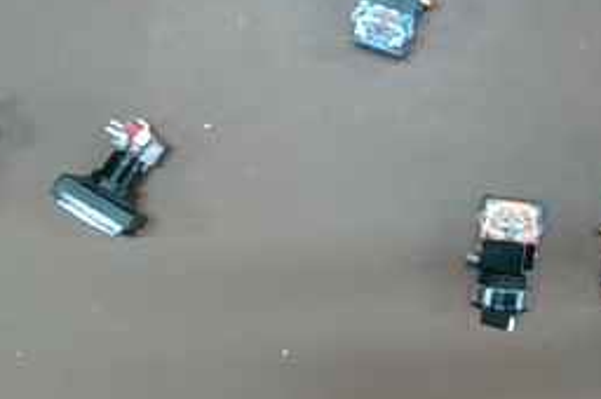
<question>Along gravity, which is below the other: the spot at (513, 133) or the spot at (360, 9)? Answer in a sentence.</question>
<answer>The spot at (513, 133) is lower.</answer>
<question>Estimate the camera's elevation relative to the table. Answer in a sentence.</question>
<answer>The camera is at 545 mm.</answer>
